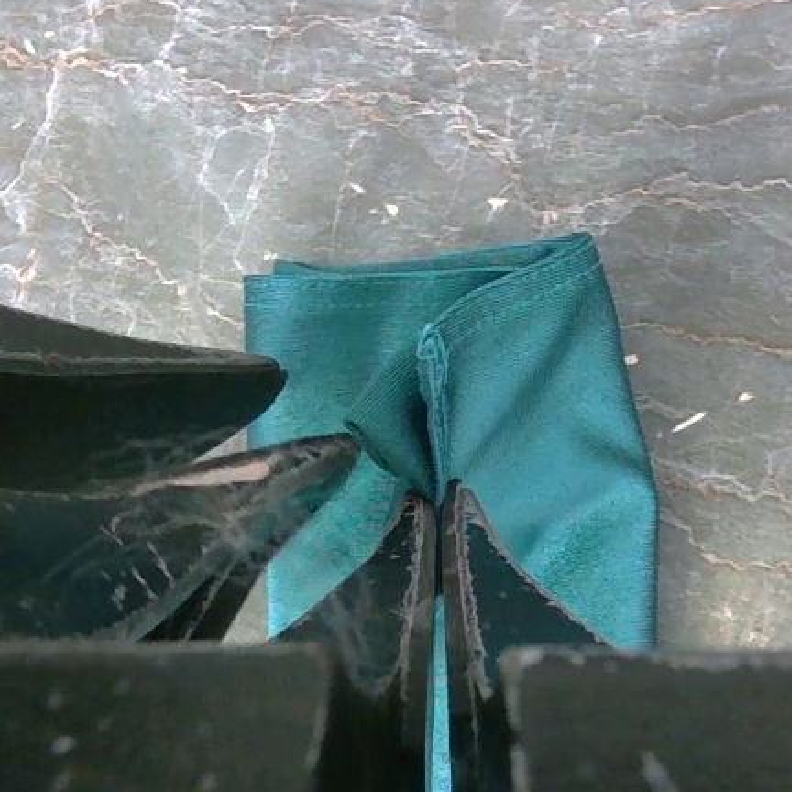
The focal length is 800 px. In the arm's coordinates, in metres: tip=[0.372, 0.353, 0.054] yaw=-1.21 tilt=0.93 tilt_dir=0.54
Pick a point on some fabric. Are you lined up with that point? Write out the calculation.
Fabric: pixel (446, 352)
Spot straight below the gripper: (486, 488)
Error right in the picture ≈ -0.001 m
Error up in the picture ≈ 0.029 m
Picture right, in the arm's axes = (cos(yaw), sin(yaw)) = (cos(-1.21), sin(-1.21)) = (0.353, -0.936)
Picture up, in the arm's axes = (-sin(yaw), cos(yaw)) = (0.936, 0.353)
Move = error right * picture right + error up * picture up = -0.001 * (0.353, -0.936) + 0.029 * (0.936, 0.353) = (0.027, 0.011) m
Target = tip + move = (0.372, 0.353) + (0.027, 0.011) = (0.399, 0.364) m
Length of the move = sqrt(0.027^2 + 0.011^2) = 0.029 m
Lined up (within 0.02 m)? 0.029 >= 0.02, so no
